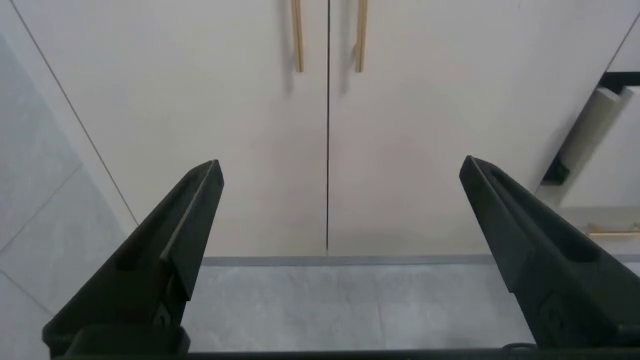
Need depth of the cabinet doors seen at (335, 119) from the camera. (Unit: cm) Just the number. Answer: 49.1
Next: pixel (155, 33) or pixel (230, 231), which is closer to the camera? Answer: pixel (155, 33)
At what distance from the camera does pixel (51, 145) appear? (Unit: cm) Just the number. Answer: 49.4
